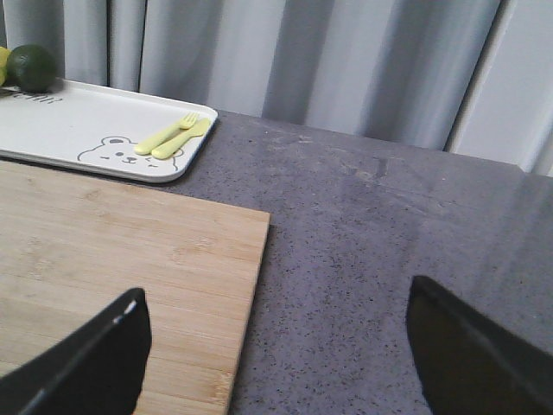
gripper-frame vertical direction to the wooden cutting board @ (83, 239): down
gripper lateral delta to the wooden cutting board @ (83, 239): left 6.4 inches
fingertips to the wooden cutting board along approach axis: 8.8 inches
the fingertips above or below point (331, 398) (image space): above
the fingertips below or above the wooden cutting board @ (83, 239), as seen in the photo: below
